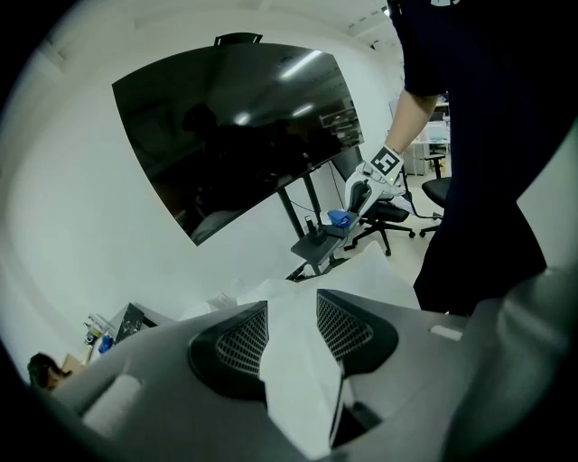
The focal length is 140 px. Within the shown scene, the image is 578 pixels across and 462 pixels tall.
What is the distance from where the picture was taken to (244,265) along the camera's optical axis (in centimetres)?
102.3

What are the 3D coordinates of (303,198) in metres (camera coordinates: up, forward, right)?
(0.243, 1.167, 0.108)

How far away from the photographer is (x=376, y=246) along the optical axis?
334mm

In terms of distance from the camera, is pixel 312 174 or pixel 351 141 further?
pixel 312 174

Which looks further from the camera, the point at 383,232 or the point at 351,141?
the point at 383,232

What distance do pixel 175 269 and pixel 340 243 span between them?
1076 millimetres

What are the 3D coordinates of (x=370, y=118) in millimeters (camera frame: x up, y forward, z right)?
(1497, 1426, 1092)

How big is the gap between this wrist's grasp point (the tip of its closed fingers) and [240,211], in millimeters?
452

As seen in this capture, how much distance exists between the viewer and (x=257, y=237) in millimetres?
1029

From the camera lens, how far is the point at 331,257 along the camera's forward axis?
118.0 centimetres

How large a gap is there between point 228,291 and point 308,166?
1079 millimetres

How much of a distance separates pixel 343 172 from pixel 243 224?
2.996 feet

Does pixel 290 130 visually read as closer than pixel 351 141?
Yes

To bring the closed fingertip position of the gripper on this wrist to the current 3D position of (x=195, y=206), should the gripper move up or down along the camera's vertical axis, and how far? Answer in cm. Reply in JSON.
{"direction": "up", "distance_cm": 12.3}

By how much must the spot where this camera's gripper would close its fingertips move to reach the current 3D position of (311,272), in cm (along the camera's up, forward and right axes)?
(-36.9, 108.7, 17.0)

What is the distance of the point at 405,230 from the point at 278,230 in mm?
1288

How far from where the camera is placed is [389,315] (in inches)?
2.01

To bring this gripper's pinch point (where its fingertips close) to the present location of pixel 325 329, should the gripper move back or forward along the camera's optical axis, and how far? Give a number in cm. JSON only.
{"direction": "back", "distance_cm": 2.5}

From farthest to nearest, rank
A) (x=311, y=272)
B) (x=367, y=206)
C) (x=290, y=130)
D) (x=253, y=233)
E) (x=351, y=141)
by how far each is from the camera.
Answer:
(x=311, y=272), (x=253, y=233), (x=351, y=141), (x=290, y=130), (x=367, y=206)

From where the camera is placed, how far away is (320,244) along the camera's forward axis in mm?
754

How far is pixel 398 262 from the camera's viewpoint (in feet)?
3.350

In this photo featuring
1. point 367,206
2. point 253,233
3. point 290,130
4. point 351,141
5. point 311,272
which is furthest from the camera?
point 311,272

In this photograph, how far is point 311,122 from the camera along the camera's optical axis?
22.60 inches

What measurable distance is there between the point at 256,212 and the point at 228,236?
0.890 feet

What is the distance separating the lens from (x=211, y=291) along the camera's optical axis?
91.6cm

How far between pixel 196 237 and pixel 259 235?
2.025ft

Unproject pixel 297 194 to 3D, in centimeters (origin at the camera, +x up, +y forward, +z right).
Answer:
(27.2, 112.3, 5.1)
